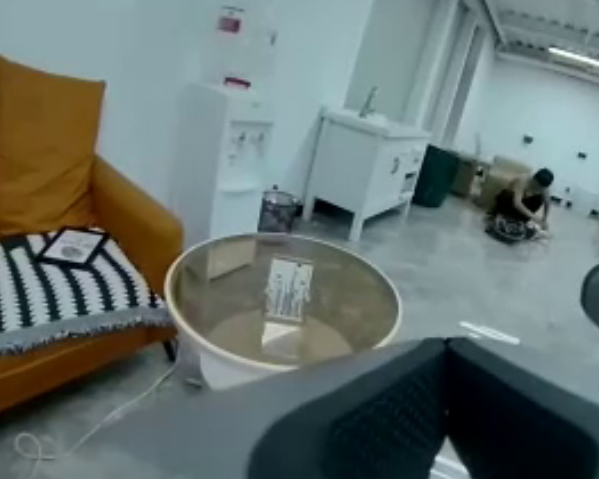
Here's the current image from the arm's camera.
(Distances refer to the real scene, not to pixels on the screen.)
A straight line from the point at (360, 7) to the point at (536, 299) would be 2.29 m long.
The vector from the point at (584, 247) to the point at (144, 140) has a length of 3.87 m.
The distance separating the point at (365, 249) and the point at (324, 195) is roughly 0.47 m.
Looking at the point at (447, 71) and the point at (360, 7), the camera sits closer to the point at (360, 7).
